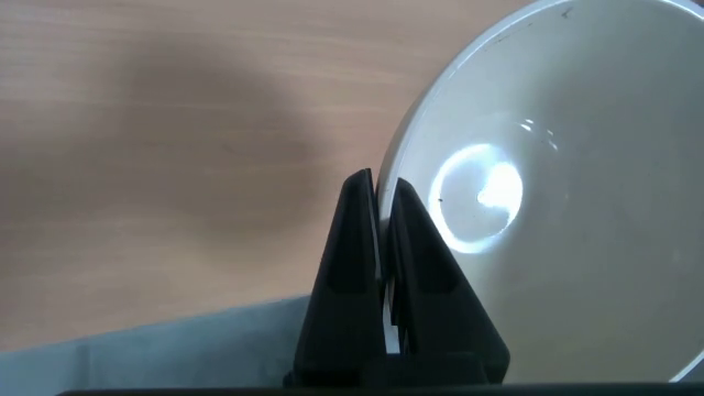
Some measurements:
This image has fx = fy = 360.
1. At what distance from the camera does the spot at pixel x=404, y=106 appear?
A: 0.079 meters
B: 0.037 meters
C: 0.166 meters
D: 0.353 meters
D: 0.353 meters
